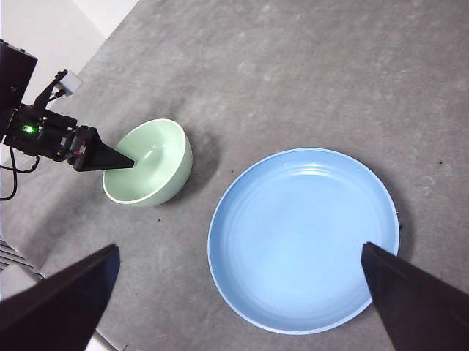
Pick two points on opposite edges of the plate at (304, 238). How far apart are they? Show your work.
Physical size ≈ 19.5 cm
Edges: (255, 325), (347, 156)
Apparent size = √((347 − 255)² + (325 − 156)²) = 192 px
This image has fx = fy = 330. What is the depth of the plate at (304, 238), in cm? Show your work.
Distance from the camera = focal length × physical size / apparent size = 330 × 19.5 / 192 = 33.5 cm
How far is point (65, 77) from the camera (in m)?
0.411
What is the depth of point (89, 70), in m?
0.768
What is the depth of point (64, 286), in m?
0.090
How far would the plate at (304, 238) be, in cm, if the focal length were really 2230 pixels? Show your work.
Distance from the camera = focal length × physical size / apparent size = 2230 × 19.5 / 192 = 226.5 cm
